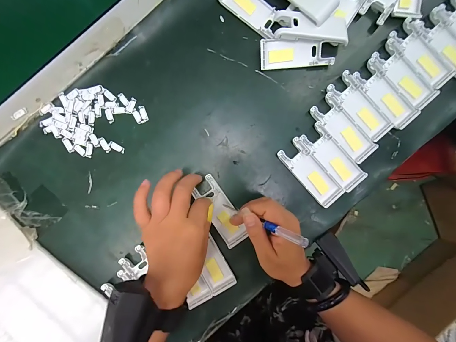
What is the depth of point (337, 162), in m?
0.330
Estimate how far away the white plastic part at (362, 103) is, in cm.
33.5
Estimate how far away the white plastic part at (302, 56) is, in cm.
32.8
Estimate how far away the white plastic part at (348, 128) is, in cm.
33.5
